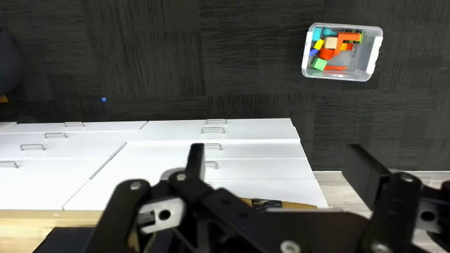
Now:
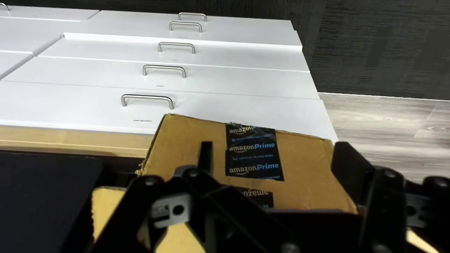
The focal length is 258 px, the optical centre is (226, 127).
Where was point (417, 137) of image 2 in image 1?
hidden
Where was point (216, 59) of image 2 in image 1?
[237, 154]
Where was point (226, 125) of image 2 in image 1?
[251, 200]
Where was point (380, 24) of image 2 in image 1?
[361, 114]
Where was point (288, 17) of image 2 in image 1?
[288, 115]
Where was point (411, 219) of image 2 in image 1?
on the gripper
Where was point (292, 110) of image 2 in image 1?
[296, 188]
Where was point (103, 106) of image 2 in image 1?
hidden
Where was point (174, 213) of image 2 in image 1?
on the gripper
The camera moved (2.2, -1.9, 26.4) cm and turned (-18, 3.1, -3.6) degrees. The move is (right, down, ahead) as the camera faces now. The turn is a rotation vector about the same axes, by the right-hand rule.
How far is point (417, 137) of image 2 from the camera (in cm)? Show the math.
Same point in image 1: hidden, so can't triangulate
Estimated depth ≈ 153.0 cm
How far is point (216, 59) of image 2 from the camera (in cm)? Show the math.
Same point in image 1: (237, 154)
Lens distortion: small
With the camera's turn undone = (237, 154) rotated by (18, -3.1, 3.6) degrees = (224, 72)
Disparity in y = 72 - 59 = 13 px
Pixels from centre = 72 - 127 = -55 px
Depth = (focal length * move down - pixels from centre * move ahead) / disparity = (258 * (-1.9) - (-55) * 26.4) / 13 = (-490.2 - (-1452)) / 13 = 961.8 / 13 = 74.0 cm
